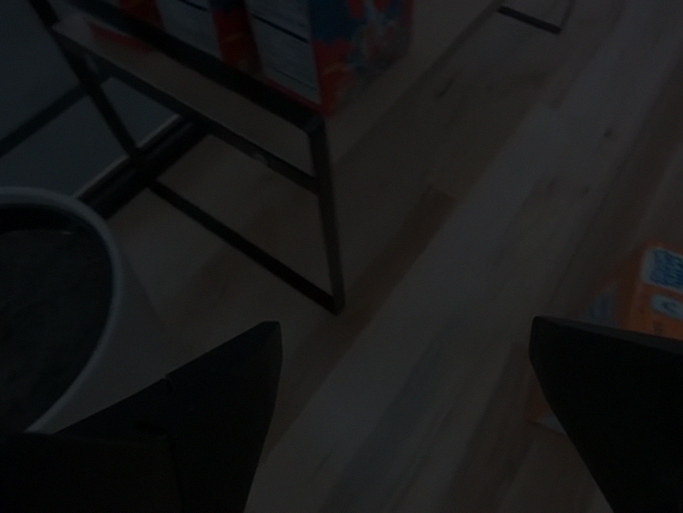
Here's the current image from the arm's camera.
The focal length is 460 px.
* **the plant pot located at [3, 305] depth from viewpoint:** 216 mm.
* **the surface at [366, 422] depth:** 297 mm.
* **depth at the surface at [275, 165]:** 224 mm.
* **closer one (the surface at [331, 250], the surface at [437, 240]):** The surface at [331, 250].
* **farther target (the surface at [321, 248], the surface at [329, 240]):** The surface at [321, 248].
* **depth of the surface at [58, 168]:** 1533 mm.
